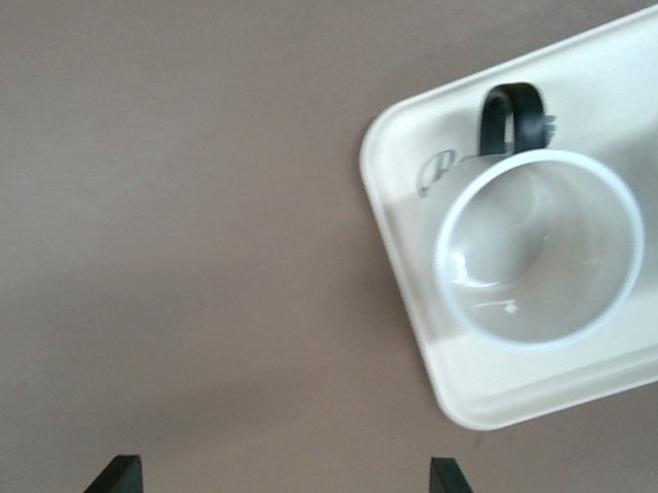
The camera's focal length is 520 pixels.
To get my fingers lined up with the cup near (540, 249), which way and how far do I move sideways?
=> Right by 14.8cm.
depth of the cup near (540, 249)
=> About 32.2cm.
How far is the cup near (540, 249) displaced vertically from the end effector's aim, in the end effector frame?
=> Up by 7.5cm.
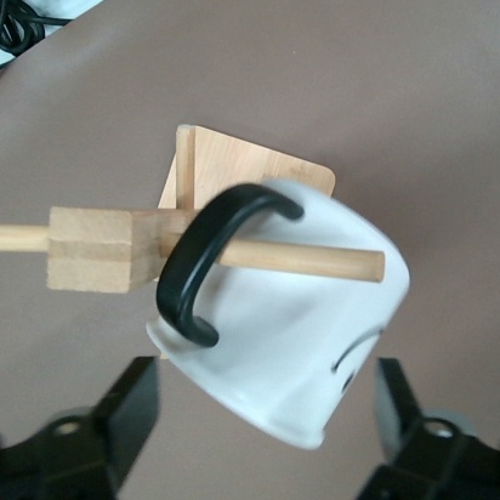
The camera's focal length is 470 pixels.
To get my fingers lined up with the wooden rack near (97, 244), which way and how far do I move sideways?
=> Left by 4.7cm.
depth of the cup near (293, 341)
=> About 18.9cm.
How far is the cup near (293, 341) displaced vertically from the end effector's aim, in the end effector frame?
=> Up by 0.9cm.
